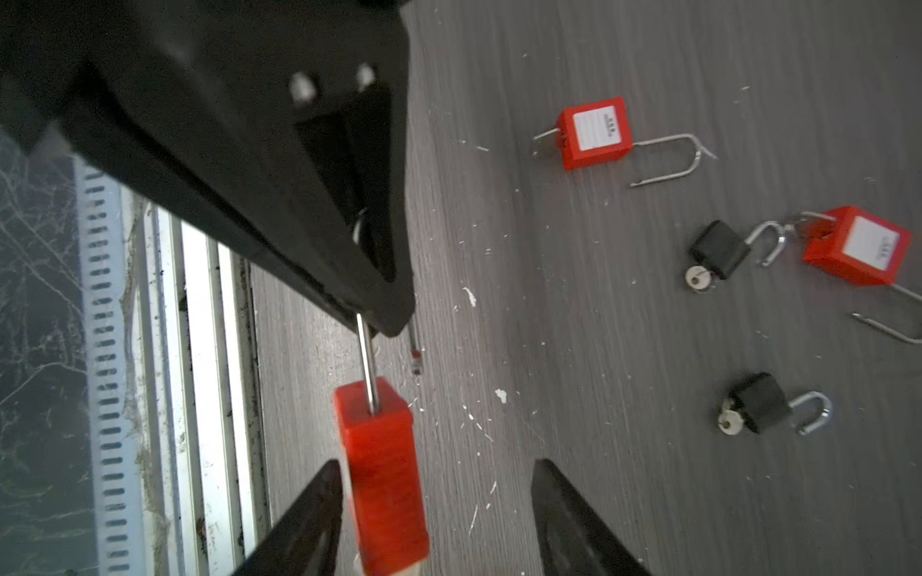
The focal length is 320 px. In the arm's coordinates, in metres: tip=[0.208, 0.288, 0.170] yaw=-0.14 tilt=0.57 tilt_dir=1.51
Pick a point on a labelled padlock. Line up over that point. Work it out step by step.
Labelled padlock: pixel (721, 248)
Spot straight below the gripper: (446, 381)
Offset right in the image ≈ 0.204 m
Offset up in the image ≈ 0.093 m
Image right, in the arm's axes = (cos(yaw), sin(yaw)) = (cos(-0.14), sin(-0.14)) = (0.990, -0.140)
Image up, in the arm's axes = (-sin(yaw), cos(yaw)) = (0.140, 0.990)
Move = offset right × image right + offset up × image up = 0.204 × (0.990, -0.140) + 0.093 × (0.140, 0.990) = (0.215, 0.064) m
New position = tip + move = (0.208, 0.288) + (0.215, 0.064) = (0.423, 0.352) m
Distance to move = √(0.215² + 0.064²) = 0.224 m
Already lined up (within 0.02 m)? 0.224 ≥ 0.02, so no
